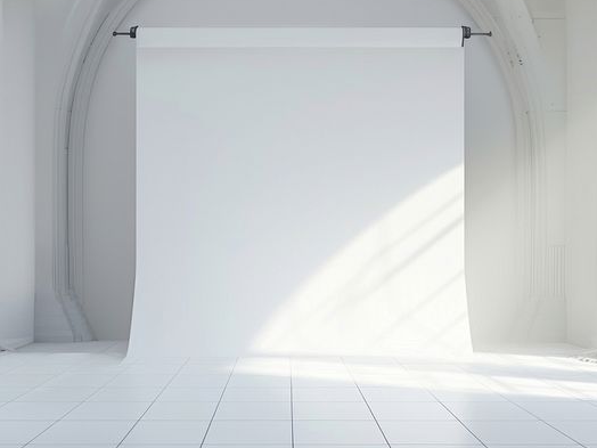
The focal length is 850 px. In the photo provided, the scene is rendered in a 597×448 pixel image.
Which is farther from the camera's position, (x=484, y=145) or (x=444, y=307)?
(x=484, y=145)

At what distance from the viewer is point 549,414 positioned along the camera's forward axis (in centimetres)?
444

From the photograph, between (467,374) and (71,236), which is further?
(71,236)

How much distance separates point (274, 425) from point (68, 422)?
1023 mm

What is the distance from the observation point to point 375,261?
7171mm

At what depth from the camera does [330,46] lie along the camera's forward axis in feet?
23.9

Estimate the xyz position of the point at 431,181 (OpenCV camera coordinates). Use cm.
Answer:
(113, -36, 724)

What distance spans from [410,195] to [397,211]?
0.18 m

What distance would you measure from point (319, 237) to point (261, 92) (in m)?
1.34

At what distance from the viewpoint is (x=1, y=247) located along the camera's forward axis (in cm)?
770

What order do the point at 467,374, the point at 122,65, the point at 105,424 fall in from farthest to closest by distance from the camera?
the point at 122,65, the point at 467,374, the point at 105,424

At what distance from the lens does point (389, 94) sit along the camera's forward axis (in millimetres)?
7312

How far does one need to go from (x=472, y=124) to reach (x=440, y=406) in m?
4.46

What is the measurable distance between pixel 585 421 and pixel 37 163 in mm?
5789

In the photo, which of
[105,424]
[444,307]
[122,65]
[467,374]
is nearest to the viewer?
[105,424]

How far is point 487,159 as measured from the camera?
8.52 m

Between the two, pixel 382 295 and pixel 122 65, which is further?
pixel 122 65

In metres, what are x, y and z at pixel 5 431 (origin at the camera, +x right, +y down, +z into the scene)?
(-1.38, 0.98, 3.98)

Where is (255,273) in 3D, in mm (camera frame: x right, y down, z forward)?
(-361, 415, 7177)

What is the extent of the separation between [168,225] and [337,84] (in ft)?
6.17

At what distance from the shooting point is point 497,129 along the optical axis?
8529mm

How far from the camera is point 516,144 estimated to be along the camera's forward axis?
8481 mm

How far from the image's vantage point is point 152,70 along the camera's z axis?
287 inches
